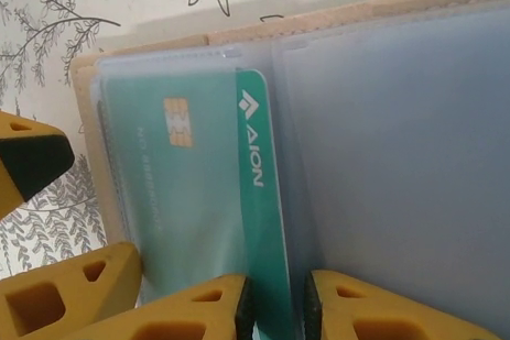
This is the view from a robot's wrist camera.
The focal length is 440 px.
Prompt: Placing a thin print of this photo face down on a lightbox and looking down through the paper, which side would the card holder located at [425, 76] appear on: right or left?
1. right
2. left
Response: 2.

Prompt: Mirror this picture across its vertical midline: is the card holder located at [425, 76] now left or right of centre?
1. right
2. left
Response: 2.

